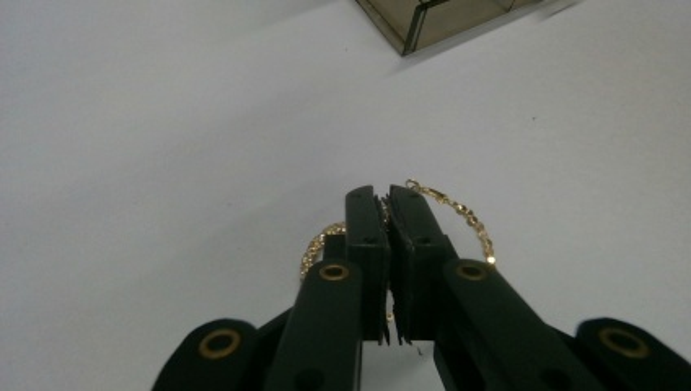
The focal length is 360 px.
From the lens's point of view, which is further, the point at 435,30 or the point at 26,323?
the point at 435,30

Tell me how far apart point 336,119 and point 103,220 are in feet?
0.36

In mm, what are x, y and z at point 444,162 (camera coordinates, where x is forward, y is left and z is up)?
(164, -45, 16)

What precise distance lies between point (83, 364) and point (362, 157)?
0.425ft

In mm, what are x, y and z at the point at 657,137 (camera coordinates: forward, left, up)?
(177, -158, 29)

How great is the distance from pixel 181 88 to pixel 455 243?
148 millimetres

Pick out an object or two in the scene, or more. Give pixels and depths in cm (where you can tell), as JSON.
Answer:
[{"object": "gold chain", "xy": [457, 210]}, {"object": "drawer box", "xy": [424, 20], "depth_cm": 17.2}]

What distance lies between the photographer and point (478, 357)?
2.24 inches

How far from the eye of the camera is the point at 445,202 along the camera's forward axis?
0.504ft

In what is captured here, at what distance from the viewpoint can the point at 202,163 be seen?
15.6 cm

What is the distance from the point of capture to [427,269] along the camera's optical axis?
7.7cm

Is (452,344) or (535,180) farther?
(535,180)

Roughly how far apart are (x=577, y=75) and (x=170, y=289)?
0.23 meters

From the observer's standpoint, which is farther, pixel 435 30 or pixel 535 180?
pixel 435 30

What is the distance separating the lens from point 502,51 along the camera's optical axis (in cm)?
19.9

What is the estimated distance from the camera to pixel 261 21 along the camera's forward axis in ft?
0.65

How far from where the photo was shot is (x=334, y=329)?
0.06m

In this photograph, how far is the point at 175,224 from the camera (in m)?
0.14
